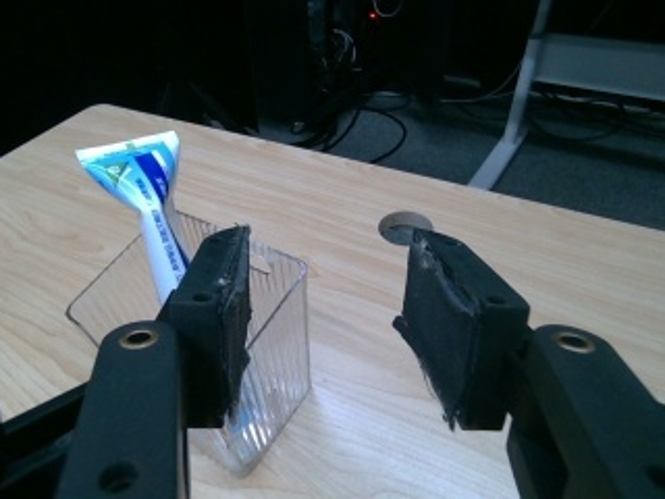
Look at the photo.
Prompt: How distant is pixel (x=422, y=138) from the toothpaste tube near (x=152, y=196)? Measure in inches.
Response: approx. 64.1 in

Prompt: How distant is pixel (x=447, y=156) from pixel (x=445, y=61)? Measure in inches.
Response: approx. 12.9 in

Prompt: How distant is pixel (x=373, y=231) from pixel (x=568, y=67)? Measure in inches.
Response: approx. 52.3 in

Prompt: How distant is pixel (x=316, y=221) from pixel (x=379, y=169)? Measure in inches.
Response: approx. 4.2 in

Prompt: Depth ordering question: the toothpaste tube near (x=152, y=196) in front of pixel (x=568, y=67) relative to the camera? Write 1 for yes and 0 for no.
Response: 1

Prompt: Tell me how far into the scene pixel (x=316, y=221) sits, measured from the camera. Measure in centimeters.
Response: approx. 44.5 cm

